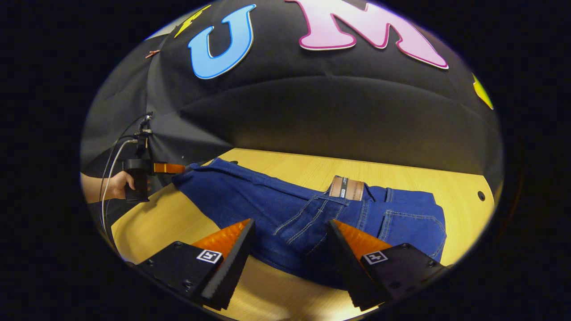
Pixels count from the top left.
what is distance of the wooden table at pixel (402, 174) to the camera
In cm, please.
~29.5 cm

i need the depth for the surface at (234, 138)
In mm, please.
~545 mm

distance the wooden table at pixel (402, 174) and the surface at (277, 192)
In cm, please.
~33.6 cm

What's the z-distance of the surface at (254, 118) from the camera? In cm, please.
~41.7 cm

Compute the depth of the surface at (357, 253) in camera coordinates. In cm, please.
~7.4 cm

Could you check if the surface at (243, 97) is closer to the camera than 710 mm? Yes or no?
Yes

